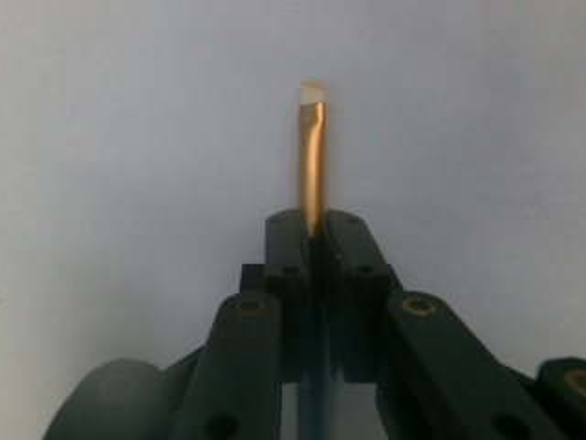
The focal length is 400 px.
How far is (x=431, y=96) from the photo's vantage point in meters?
0.111

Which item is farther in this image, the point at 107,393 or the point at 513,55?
the point at 513,55

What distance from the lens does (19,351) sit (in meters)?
0.112

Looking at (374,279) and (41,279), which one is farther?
(41,279)

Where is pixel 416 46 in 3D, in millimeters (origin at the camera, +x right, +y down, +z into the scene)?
(34, -48, 111)

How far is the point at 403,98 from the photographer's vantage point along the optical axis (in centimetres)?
11.1

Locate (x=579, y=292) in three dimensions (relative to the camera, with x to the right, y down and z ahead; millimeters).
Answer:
(77, 20, 110)

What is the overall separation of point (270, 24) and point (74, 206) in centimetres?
7.6

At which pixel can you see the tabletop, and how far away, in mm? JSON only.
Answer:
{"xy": [74, 138], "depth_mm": 112}

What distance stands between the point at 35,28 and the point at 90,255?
6.8 cm

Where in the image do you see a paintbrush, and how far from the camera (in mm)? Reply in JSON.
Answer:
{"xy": [310, 165], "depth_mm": 108}

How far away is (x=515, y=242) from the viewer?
4.35 inches

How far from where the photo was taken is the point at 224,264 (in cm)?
11.1

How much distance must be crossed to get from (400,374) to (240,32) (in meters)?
0.097

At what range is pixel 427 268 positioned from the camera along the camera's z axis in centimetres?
11.1

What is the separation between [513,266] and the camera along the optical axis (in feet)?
0.362

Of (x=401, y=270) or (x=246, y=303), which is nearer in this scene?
(x=246, y=303)

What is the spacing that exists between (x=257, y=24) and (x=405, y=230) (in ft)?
0.233

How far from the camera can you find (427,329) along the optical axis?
0.207 feet
